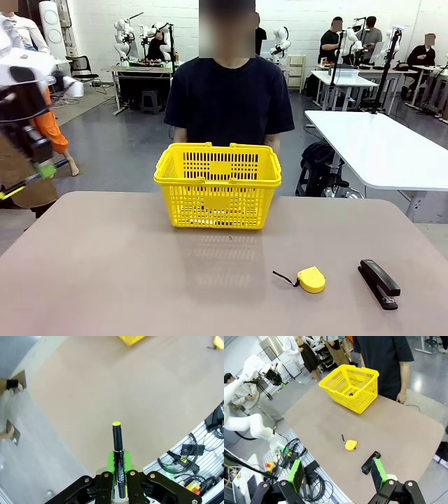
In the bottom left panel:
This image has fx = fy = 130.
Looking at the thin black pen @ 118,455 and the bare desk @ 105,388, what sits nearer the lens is the thin black pen.
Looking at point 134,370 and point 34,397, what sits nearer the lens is point 134,370.
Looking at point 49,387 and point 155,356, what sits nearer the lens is point 155,356.
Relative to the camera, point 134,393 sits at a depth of 0.43m.
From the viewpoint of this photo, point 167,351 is 0.38m away.
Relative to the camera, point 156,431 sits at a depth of 0.44m.
